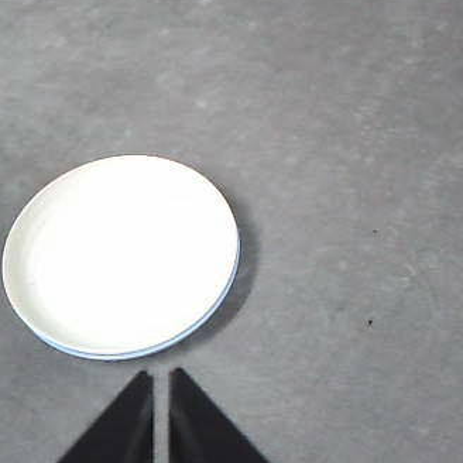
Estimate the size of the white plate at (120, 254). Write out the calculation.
Real span ≈ 20.0 cm
Opposite edges: (15, 310), (226, 204)
Span in the image = √((226 - 15)² + (310 - 204)²) = 236 px
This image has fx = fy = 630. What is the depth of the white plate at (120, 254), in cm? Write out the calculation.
Distance = focal length × real span / span in the image = 630 × 20.0 / 236 = 53.4 cm
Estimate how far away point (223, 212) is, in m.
0.548
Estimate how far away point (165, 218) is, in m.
0.571
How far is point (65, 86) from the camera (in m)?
0.717
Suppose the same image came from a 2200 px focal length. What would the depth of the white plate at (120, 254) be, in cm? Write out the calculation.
Distance = focal length × real span / span in the image = 2200 × 20.0 / 236 = 186.4 cm
